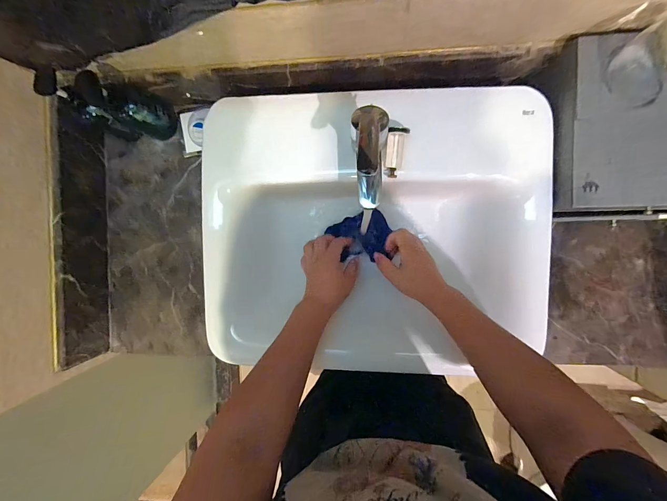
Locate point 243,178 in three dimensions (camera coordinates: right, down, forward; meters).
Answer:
(-0.146, -0.118, 0.495)

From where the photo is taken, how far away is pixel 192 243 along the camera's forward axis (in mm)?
605

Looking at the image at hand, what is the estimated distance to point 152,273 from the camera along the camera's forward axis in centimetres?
61.7

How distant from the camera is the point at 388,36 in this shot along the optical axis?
421 millimetres

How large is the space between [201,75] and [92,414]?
2.341 ft

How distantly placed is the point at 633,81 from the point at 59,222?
0.90m

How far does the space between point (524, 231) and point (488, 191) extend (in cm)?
8.1

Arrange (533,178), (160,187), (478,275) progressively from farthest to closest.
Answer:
(160,187) → (478,275) → (533,178)

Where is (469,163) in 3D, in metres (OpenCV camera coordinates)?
(0.221, -0.141, 0.494)

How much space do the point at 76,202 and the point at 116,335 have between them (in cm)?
27.5

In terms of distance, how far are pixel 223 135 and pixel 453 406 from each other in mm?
628

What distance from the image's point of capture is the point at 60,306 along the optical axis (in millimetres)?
539

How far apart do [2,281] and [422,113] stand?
0.71 metres

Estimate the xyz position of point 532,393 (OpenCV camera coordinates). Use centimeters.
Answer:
(22.8, 16.4, 34.7)

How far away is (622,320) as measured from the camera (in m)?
0.53

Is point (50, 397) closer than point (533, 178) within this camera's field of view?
No

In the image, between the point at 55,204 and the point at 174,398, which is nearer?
the point at 55,204

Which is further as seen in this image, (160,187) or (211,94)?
(160,187)

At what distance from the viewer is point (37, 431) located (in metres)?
0.55

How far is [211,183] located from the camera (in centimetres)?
49.0

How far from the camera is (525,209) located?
46.3 centimetres

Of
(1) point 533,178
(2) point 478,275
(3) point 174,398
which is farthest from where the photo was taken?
(3) point 174,398

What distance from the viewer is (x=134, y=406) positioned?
72.3 cm
